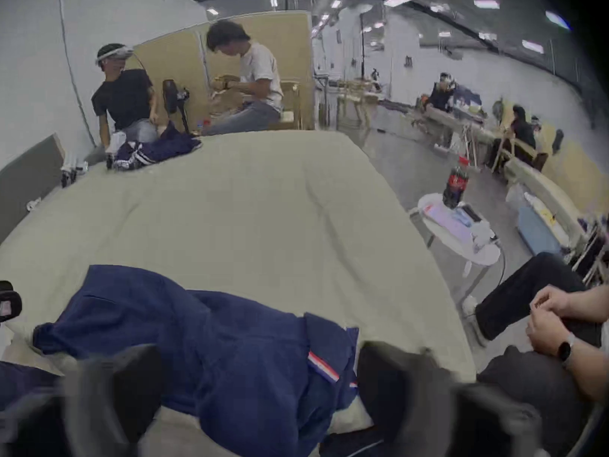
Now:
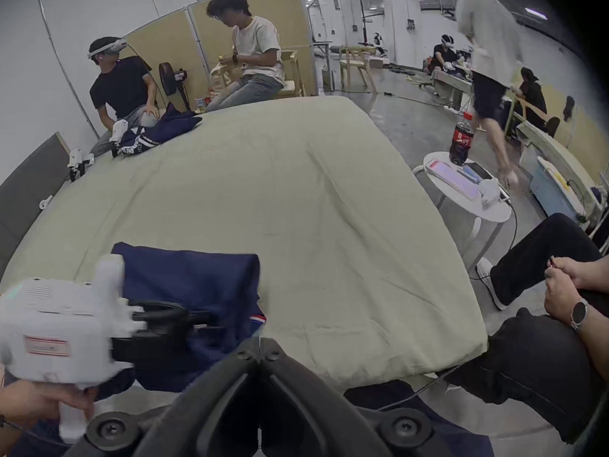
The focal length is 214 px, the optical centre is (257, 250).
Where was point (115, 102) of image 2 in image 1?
[116, 112]
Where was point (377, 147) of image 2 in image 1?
[374, 187]
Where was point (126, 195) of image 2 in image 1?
[117, 212]
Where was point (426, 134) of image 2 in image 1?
[416, 172]
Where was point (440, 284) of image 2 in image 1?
[433, 327]
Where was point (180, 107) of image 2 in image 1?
[179, 126]
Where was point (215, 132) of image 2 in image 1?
[213, 158]
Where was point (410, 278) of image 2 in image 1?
[404, 322]
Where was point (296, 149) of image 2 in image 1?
[294, 184]
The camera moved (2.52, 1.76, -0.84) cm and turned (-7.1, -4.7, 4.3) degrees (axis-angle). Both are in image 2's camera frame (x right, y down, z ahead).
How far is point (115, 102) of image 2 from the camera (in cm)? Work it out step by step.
In image 1: (116, 112)
Lens distortion: too large to triangulate
Estimated depth ~ 114.0 cm
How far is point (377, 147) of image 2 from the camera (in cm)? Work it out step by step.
In image 1: (374, 187)
Lens distortion: too large to triangulate
Estimated depth ~ 48.7 cm
